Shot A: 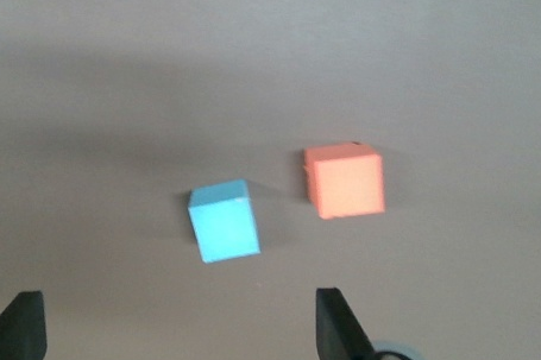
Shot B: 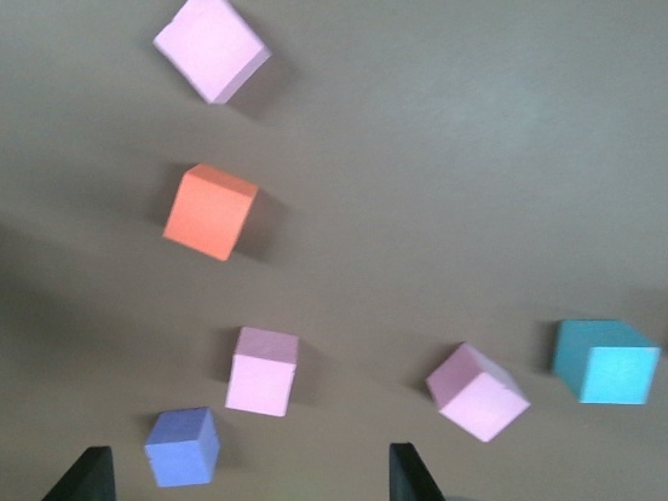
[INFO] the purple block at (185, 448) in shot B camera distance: 48.8 centimetres.
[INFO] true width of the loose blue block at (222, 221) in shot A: 6.3 centimetres.
